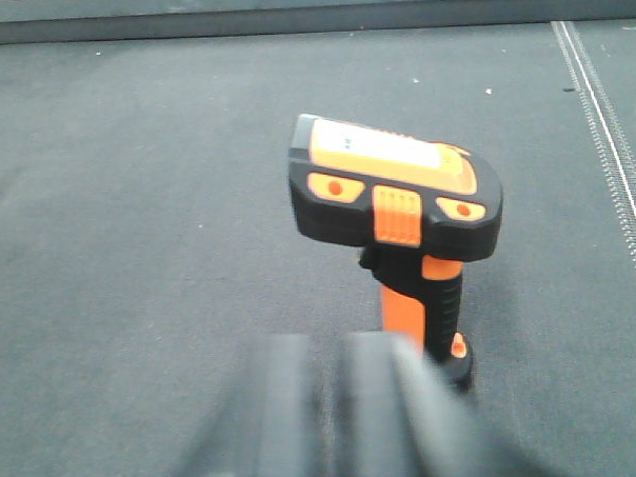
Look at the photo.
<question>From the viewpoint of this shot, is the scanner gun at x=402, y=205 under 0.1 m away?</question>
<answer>no</answer>
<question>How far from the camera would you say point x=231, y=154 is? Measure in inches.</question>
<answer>23.5</answer>
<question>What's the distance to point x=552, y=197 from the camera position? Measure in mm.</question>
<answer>470</answer>
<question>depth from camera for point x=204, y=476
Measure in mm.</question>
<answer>70</answer>
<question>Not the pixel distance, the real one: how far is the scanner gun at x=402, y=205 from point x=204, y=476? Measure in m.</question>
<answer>0.174</answer>
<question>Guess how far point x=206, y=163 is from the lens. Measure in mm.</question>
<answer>589</answer>
